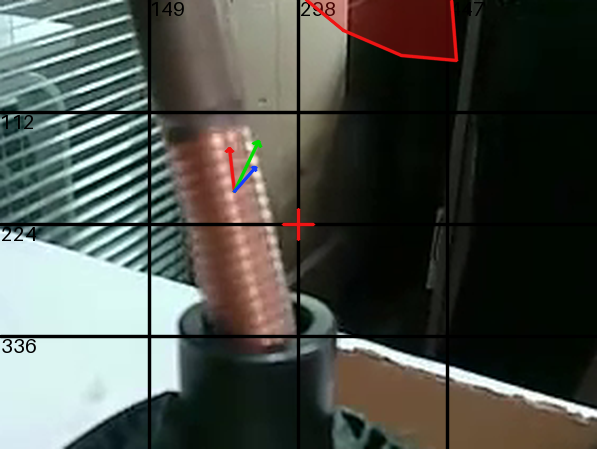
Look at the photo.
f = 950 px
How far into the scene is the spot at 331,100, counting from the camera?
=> 160.1 cm
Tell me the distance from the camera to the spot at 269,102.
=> 141.2 cm
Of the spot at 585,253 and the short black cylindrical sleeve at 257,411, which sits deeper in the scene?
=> the spot at 585,253
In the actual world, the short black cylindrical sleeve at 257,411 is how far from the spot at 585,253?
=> 89.2 cm
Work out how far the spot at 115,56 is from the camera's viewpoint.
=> 117.1 cm
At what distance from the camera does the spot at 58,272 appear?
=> 59.7 cm
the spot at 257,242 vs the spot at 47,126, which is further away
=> the spot at 47,126
